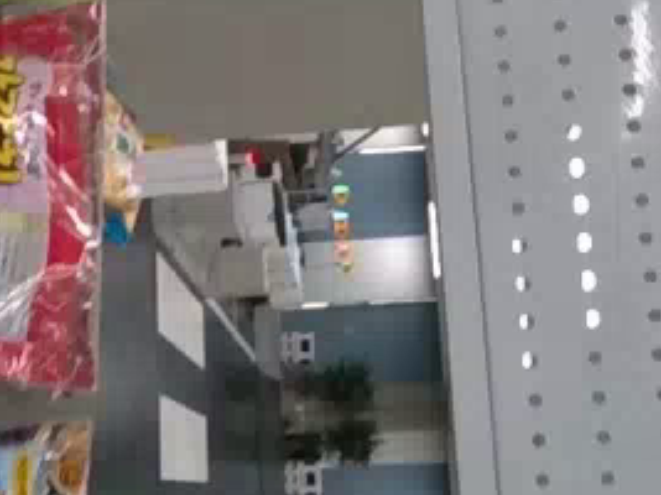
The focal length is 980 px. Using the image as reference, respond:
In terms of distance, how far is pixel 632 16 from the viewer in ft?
1.438

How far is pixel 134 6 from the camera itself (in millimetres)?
1860

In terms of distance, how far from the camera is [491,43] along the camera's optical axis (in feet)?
1.434

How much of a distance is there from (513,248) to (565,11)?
108 millimetres

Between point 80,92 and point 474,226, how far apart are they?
7.10 inches

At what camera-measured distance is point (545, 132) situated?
1.403 ft

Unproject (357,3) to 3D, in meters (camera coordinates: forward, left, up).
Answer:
(1.891, -0.046, 0.460)

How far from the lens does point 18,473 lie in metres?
0.380

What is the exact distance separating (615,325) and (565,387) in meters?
0.032

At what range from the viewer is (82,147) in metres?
0.425

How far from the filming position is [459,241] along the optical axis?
1.370ft

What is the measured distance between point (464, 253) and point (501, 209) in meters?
0.025

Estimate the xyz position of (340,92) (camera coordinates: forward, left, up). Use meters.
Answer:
(2.242, -0.016, 0.347)

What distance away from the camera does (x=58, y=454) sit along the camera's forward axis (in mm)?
396

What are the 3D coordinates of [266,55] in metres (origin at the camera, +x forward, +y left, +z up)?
(2.062, 0.139, 0.400)

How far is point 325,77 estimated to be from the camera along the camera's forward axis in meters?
2.174
